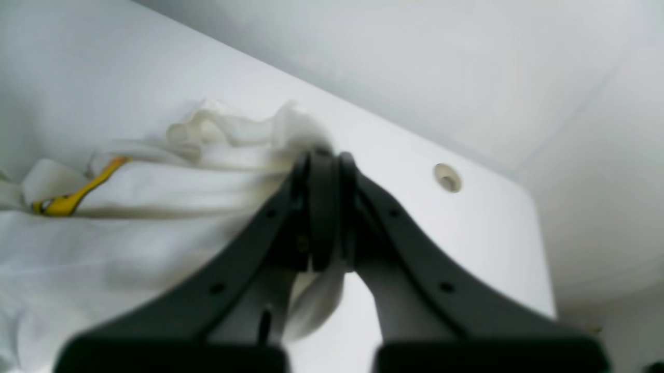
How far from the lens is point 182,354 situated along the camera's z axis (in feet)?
0.13

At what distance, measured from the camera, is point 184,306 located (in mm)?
54

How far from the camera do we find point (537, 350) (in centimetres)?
3.8

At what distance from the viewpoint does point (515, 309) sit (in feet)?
0.17

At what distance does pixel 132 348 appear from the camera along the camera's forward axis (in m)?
0.04

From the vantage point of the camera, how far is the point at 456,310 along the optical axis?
5.3 centimetres

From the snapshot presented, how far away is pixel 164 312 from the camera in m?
0.05

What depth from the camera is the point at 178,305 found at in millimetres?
54

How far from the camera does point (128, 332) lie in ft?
0.16
